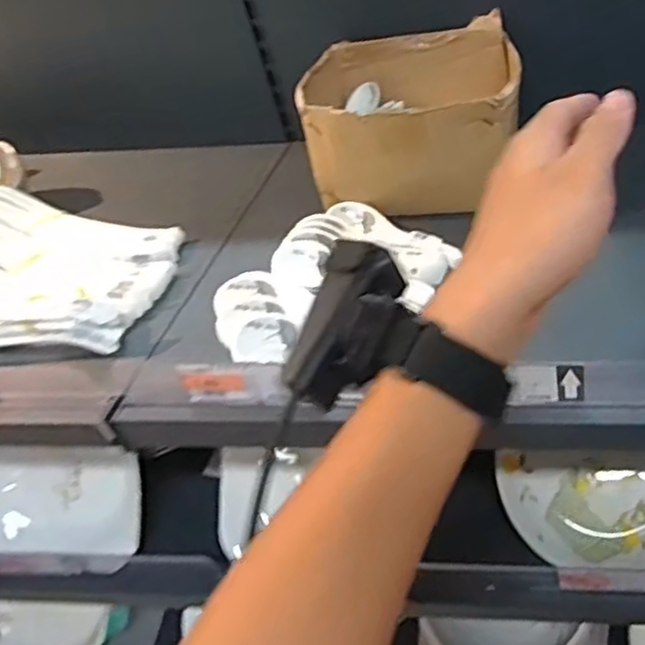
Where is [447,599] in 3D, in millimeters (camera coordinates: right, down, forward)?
(119, 241, 625)

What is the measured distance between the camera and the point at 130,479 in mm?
742

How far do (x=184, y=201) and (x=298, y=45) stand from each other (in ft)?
0.67

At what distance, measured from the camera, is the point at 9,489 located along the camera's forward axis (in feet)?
2.61

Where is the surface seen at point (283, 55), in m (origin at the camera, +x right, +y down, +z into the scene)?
(-0.034, -0.287, 0.733)

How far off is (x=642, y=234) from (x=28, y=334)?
1.582ft

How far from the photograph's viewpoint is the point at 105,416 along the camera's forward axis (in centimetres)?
54.1

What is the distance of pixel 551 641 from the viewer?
75.7 cm

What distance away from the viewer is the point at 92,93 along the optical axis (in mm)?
1116

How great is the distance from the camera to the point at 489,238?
0.30 metres

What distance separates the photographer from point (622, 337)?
0.53 metres

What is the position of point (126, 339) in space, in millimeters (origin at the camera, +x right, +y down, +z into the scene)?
(-140, 8, 597)

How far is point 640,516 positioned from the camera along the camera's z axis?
1.942 feet

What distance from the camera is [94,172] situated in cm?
85.0
